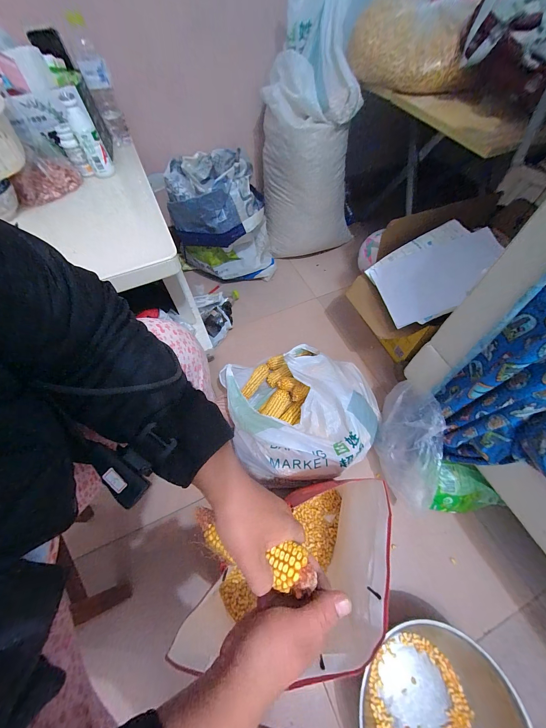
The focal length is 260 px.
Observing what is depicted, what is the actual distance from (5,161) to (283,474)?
0.857m

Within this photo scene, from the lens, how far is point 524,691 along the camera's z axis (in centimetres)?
53.1

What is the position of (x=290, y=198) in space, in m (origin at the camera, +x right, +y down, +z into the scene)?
(0.060, -0.578, 0.911)

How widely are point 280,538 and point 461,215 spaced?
105.6 cm

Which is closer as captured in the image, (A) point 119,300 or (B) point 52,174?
(A) point 119,300

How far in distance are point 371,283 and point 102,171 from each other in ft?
2.593

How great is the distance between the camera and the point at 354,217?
4.140 feet

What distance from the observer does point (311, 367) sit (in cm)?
70.1

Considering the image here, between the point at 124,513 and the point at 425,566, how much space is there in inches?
30.36

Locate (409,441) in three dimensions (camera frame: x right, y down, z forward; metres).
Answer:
(0.309, 0.175, 0.591)

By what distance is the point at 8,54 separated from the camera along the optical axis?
0.604 meters

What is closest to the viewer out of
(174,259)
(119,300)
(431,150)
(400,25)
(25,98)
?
(119,300)

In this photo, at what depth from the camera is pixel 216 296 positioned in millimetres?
968

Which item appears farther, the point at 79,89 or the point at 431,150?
the point at 431,150

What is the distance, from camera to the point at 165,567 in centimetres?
62.6

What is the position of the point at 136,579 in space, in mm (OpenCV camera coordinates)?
(-322, 508, 615)

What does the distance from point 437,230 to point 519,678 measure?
1.053 m

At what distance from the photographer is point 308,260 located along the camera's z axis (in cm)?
113.7

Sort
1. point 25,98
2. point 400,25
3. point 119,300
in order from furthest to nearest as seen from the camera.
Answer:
1. point 400,25
2. point 25,98
3. point 119,300

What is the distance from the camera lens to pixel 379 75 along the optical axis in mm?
712

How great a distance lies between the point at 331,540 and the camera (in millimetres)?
615

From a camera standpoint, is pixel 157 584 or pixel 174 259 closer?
pixel 174 259

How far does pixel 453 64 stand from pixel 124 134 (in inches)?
35.76
